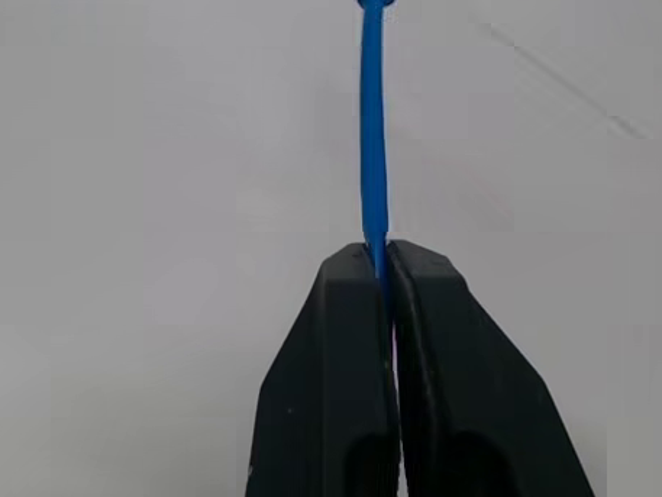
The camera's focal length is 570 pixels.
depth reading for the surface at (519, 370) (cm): 6.8
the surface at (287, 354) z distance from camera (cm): 7.1
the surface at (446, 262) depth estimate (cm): 8.3
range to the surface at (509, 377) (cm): 6.7
